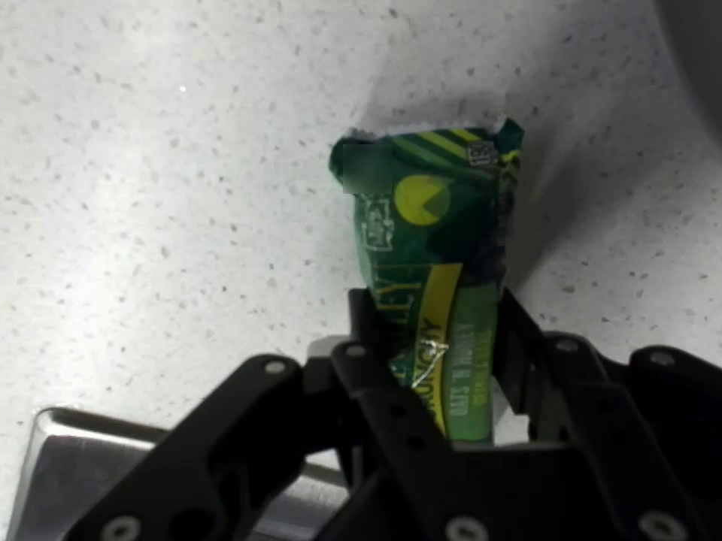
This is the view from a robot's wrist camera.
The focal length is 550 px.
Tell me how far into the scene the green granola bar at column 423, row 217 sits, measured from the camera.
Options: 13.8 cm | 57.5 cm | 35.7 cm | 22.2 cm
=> 13.8 cm
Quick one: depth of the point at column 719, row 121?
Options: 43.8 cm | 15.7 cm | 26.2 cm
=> 15.7 cm
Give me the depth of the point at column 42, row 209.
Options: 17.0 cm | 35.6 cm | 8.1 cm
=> 17.0 cm
